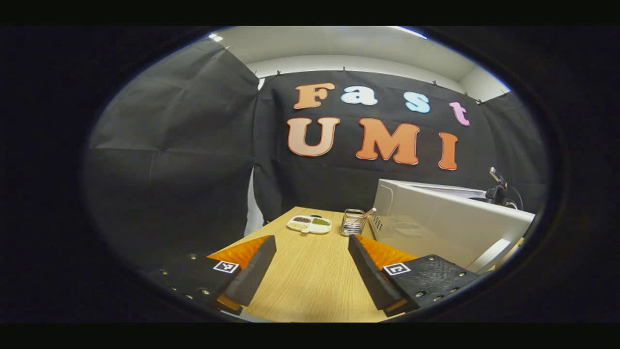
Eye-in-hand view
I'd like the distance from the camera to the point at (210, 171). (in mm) 707
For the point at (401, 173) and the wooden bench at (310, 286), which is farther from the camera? point at (401, 173)
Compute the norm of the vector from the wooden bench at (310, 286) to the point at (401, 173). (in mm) 830
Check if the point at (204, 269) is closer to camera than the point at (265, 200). Yes
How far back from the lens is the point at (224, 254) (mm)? 97
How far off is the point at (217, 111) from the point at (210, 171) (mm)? 395
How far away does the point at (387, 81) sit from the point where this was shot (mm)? 773
